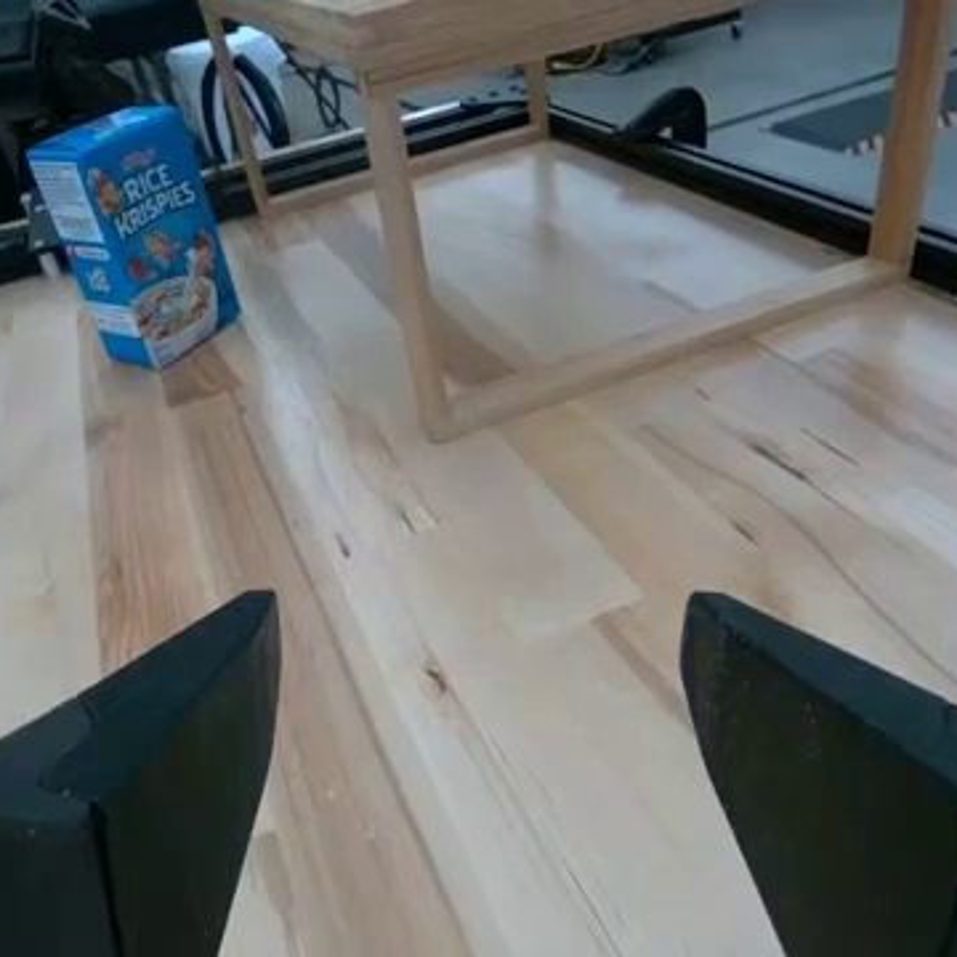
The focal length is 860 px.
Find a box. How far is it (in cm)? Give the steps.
Position in the image: (115, 171)
Opposite edges: (96, 120), (189, 346)
Apparent size = sqrt((189 - 96)^2 + (346 - 120)^2) = 244 px
Real size: about 12.7 cm
Distance = focal length * real size / apparent size = 860 * 12.7 / 244 = 44.8 cm
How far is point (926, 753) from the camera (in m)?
0.065
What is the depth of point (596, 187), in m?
0.613
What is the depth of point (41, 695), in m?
0.294
